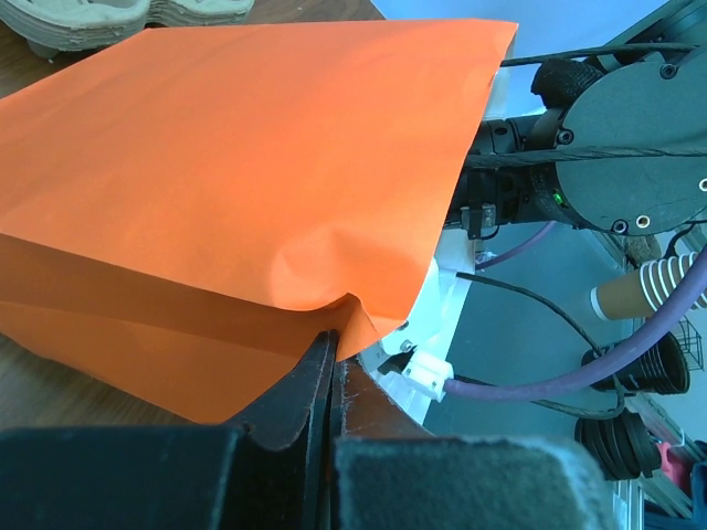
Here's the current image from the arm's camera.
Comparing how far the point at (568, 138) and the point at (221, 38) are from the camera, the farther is the point at (221, 38).
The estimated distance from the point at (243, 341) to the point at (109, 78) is 7.4 inches.
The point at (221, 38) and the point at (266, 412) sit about 9.8 inches from each other.
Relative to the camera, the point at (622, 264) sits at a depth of 35.1 inches.
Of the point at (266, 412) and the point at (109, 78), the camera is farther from the point at (109, 78).
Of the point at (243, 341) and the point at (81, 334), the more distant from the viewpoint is the point at (81, 334).
